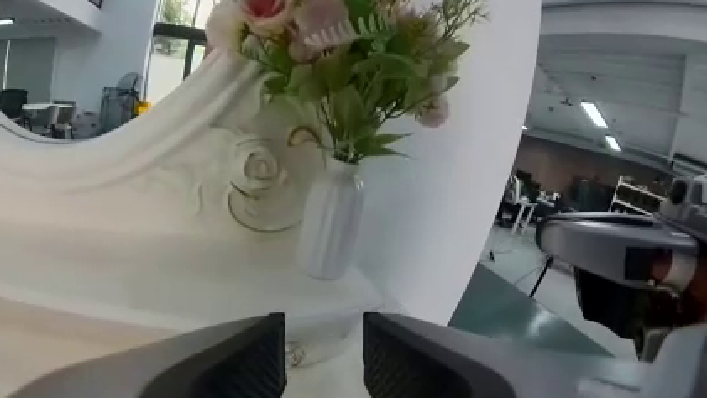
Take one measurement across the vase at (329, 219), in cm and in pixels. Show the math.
Actual size ~ 5.5 cm
Opposite edges: (304, 214), (359, 225)
Size in pixels = sqrt((359 - 304)**2 + (225 - 214)**2) = 56 px
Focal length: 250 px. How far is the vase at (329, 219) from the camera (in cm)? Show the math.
Depth = focal length * actual size / size in pixels = 250 * 5.5 / 56 = 24.6 cm
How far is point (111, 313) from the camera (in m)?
0.16
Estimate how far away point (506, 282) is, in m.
2.29
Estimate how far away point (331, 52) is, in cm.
14.7
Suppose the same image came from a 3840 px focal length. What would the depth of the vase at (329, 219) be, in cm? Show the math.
Depth = focal length * actual size / size in pixels = 3840 * 5.5 / 56 = 377.1 cm
